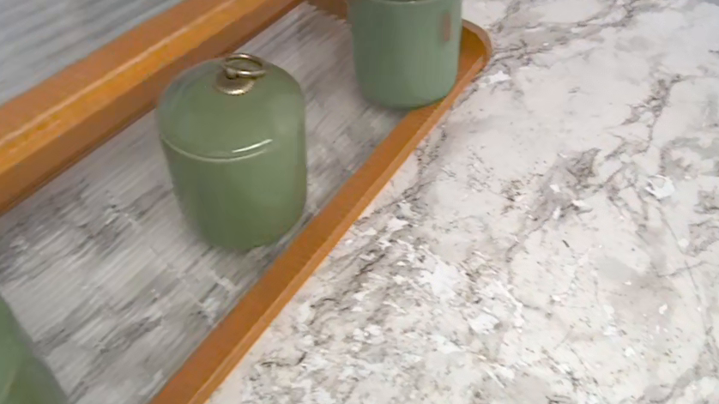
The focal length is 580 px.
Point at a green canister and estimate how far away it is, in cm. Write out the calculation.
Pixel: (232, 109)
Edges: (217, 60), (263, 245)
Apparent size = √((263 - 217)² + (245 - 60)²) = 191 px
Real size ≈ 9.7 cm
Distance = focal length × real size / apparent size = 580 × 9.7 / 191 = 29.5 cm
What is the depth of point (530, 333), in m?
0.335
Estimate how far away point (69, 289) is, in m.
0.318
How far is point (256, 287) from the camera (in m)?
0.310
